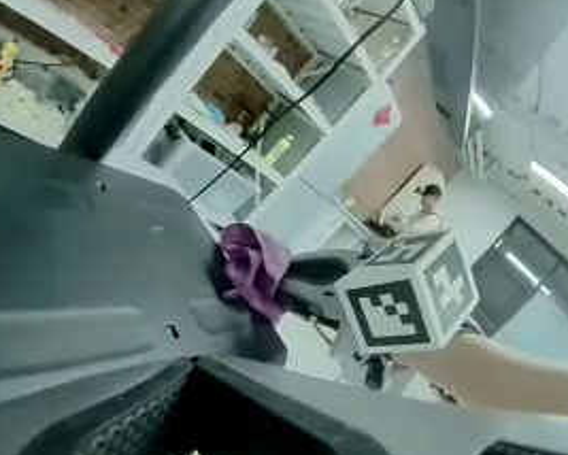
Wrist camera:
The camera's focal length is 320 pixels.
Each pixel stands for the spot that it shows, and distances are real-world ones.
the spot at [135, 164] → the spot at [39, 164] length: 43 in
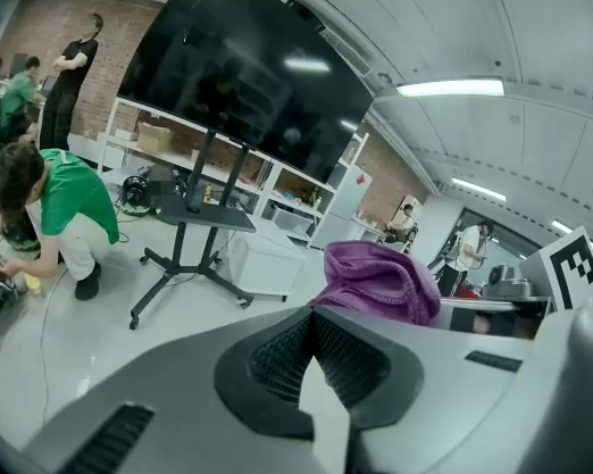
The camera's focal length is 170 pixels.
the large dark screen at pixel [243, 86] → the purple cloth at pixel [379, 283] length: 36 in
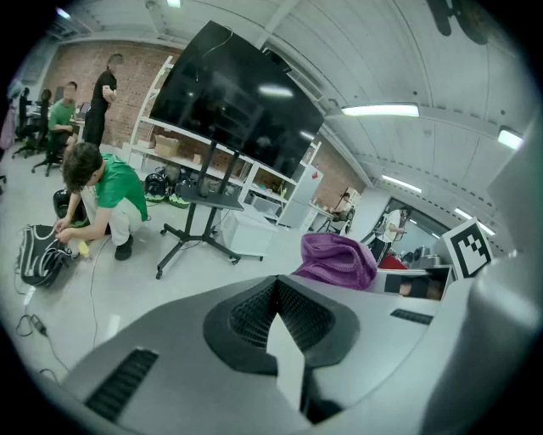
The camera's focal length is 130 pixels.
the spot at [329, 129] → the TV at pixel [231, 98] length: 111 in
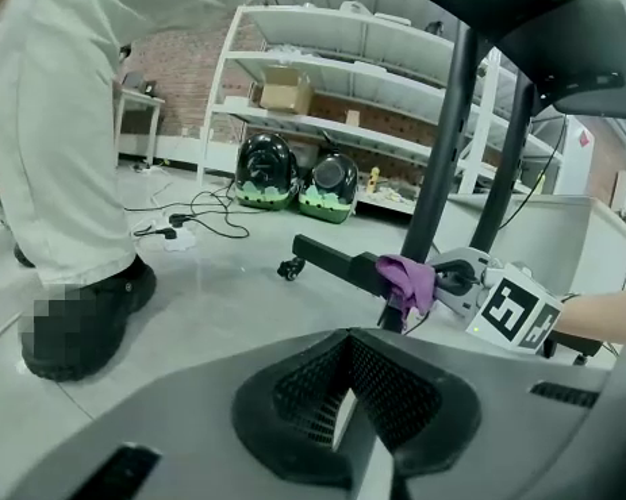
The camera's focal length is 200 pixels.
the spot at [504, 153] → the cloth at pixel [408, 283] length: 14 in
